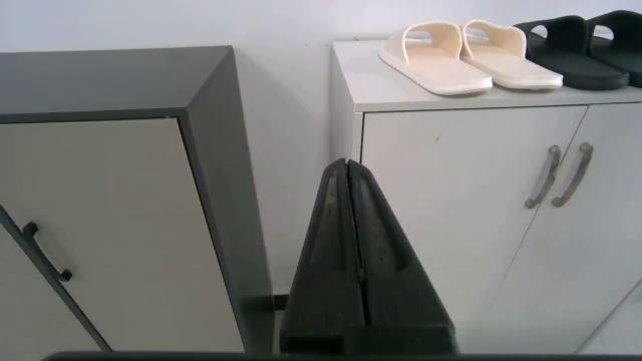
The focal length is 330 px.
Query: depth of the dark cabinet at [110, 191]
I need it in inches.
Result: 14.6 inches
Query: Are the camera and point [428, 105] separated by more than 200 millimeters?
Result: yes
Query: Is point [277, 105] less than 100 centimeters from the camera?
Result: yes
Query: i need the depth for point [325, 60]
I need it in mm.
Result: 559 millimeters
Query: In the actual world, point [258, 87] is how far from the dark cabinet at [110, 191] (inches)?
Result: 12.0 inches
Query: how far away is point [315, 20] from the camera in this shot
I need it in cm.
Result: 52.4 centimeters
